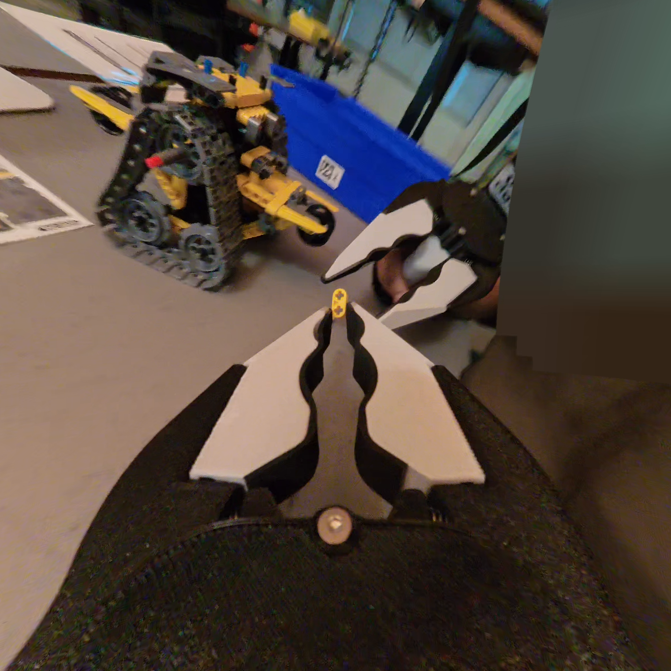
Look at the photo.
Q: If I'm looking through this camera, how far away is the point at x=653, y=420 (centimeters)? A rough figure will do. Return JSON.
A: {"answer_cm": 18}
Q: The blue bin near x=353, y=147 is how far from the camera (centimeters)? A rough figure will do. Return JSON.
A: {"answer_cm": 42}
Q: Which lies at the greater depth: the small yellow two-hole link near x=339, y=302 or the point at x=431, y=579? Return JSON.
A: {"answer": "small yellow two-hole link near x=339, y=302"}
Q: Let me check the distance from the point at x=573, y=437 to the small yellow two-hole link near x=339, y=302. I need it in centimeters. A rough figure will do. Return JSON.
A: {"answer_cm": 20}
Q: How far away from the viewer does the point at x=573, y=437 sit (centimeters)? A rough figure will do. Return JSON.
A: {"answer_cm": 20}
